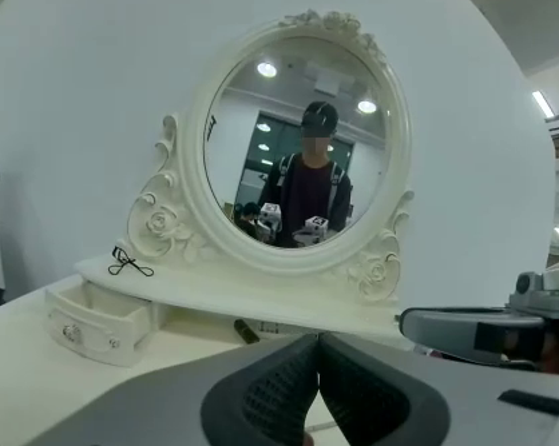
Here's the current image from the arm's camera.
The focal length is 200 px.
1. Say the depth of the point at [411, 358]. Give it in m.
Around 0.058 m
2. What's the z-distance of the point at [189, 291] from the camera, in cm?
Around 35.4 cm
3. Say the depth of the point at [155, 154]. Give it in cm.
Around 42.0 cm
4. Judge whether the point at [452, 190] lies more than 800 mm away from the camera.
No
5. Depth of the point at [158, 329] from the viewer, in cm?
Around 34.0 cm
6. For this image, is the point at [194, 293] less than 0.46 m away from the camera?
Yes
